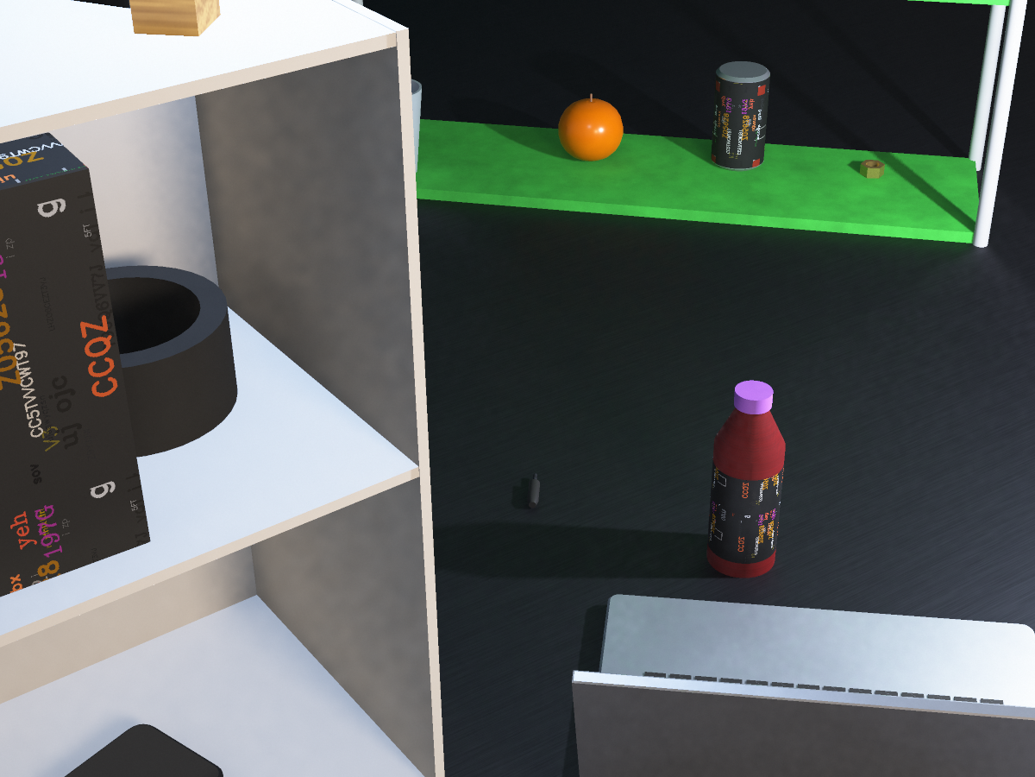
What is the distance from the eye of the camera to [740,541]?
1.287 m

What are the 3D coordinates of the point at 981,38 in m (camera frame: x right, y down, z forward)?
(0.711, -0.535, 2.418)

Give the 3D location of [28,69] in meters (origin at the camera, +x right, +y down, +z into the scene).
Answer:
(-0.180, -0.117, 0.582)

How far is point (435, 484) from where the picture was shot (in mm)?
1425

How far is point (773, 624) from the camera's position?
1237 mm

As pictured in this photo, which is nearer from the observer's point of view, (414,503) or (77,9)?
(77,9)

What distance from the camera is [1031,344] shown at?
162.6 cm

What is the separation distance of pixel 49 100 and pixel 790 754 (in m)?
0.621

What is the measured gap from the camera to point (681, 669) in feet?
3.918

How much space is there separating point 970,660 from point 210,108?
2.407 ft

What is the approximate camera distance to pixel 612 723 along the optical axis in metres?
0.960

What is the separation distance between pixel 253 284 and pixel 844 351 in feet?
3.064

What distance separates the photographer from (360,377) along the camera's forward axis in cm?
74.0

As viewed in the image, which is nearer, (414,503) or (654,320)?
(414,503)

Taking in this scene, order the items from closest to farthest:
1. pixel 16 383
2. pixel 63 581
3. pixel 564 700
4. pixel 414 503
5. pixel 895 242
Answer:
pixel 16 383 → pixel 63 581 → pixel 414 503 → pixel 564 700 → pixel 895 242

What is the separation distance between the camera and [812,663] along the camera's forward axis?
1.198 meters

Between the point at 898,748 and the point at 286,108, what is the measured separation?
0.528 m
